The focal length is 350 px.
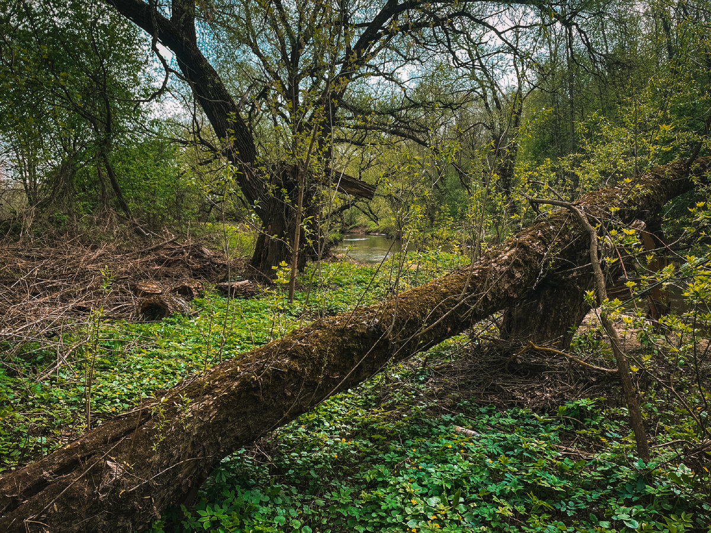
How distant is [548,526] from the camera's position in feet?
6.57

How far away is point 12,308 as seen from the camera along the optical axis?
12.6 feet

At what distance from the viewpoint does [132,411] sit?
7.02 feet

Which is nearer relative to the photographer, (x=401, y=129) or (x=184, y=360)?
(x=184, y=360)

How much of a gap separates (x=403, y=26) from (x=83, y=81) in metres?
7.90

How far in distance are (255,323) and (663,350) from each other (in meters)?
5.49

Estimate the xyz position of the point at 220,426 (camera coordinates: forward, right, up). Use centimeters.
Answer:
(223, -85, -101)

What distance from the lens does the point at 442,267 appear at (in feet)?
24.0

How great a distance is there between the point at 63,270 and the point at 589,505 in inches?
279

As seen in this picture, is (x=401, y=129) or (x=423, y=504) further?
(x=401, y=129)

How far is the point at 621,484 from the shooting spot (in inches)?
87.1

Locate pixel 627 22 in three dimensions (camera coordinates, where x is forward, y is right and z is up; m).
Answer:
(8.33, 6.40, 5.73)

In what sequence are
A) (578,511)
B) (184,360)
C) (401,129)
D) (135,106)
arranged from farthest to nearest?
(401,129) → (135,106) → (184,360) → (578,511)

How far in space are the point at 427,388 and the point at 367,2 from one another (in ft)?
28.5

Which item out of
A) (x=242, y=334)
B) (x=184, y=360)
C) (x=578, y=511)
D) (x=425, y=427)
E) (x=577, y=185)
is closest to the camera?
(x=578, y=511)

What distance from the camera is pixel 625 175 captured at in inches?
374

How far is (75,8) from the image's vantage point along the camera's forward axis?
8328 millimetres

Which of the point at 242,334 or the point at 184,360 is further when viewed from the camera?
the point at 242,334

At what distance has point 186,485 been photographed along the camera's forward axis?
2.13 m

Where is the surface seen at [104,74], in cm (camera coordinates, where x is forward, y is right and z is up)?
(816, -578, 441)

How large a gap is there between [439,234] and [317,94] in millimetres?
3432

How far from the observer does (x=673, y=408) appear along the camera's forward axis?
2.77 meters

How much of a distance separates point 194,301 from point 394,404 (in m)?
4.50
